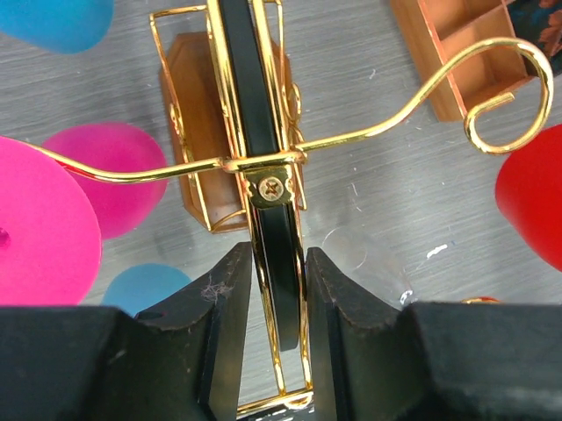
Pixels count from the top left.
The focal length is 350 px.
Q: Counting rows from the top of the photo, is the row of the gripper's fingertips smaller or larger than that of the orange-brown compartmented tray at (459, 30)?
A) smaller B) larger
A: B)
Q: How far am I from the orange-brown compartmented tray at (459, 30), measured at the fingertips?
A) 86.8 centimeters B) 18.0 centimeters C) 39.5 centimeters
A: C)
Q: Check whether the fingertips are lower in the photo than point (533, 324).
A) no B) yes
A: A)
